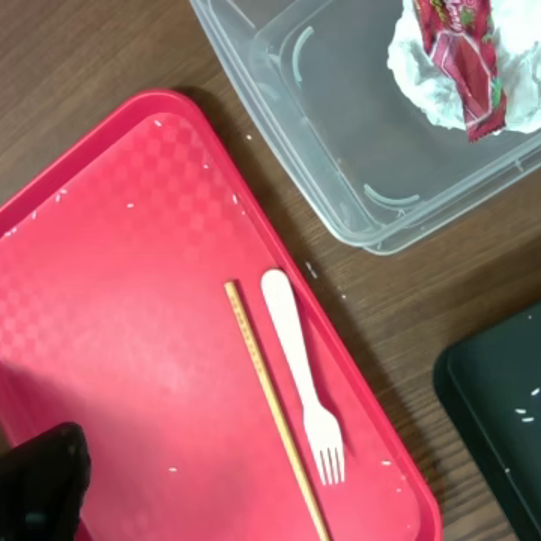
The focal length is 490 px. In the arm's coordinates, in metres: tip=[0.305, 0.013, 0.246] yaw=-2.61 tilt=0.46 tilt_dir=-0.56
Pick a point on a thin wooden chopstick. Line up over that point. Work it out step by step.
Thin wooden chopstick: at (230, 284)
Going straight down, the gripper lands at: (404, 310)
Gap right in the picture ≈ -0.131 m
Gap up in the picture ≈ 0.016 m
Picture right, in the arm's axes = (cos(yaw), sin(yaw)) = (cos(-2.61), sin(-2.61)) = (-0.862, -0.507)
Picture up, in the arm's axes = (-sin(yaw), cos(yaw)) = (0.507, -0.862)
Move = gap right · picture right + gap up · picture up = -0.131 · (-0.862, -0.507) + 0.016 · (0.507, -0.862) = (0.121, 0.053) m
New position = tip + move = (0.305, 0.013) + (0.121, 0.053) = (0.426, 0.066) m
Length of the move = √(0.121² + 0.053²) = 0.132 m
Already lined up (within 0.02 m)? 0.132 ≥ 0.02, so no
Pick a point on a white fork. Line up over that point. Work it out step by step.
White fork: at (320, 426)
Going straight down, the gripper lands at: (404, 310)
Gap right in the picture ≈ -0.059 m
Gap up in the picture ≈ -0.087 m
Picture right, in the arm's axes = (cos(yaw), sin(yaw)) = (cos(-2.61), sin(-2.61)) = (-0.862, -0.507)
Picture up, in the arm's axes = (-sin(yaw), cos(yaw)) = (0.507, -0.862)
Move = gap right · picture right + gap up · picture up = -0.059 · (-0.862, -0.507) + (-0.087) · (0.507, -0.862) = (0.007, 0.105) m
New position = tip + move = (0.305, 0.013) + (0.007, 0.105) = (0.312, 0.118) m
Length of the move = √(0.007² + 0.105²) = 0.105 m
Already lined up (within 0.02 m)? 0.105 ≥ 0.02, so no
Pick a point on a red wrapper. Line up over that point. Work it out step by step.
Red wrapper: at (465, 38)
Going straight down, the gripper lands at: (404, 310)
Gap right in the picture ≈ 0.037 m
Gap up in the picture ≈ 0.170 m
Picture right, in the arm's axes = (cos(yaw), sin(yaw)) = (cos(-2.61), sin(-2.61)) = (-0.862, -0.507)
Picture up, in the arm's axes = (-sin(yaw), cos(yaw)) = (0.507, -0.862)
Move = gap right · picture right + gap up · picture up = 0.037 · (-0.862, -0.507) + 0.170 · (0.507, -0.862) = (0.054, -0.165) m
New position = tip + move = (0.305, 0.013) + (0.054, -0.165) = (0.359, -0.152) m
Length of the move = √(0.054² + (-0.165)²) = 0.174 m
Already lined up (within 0.02 m)? 0.174 ≥ 0.02, so no
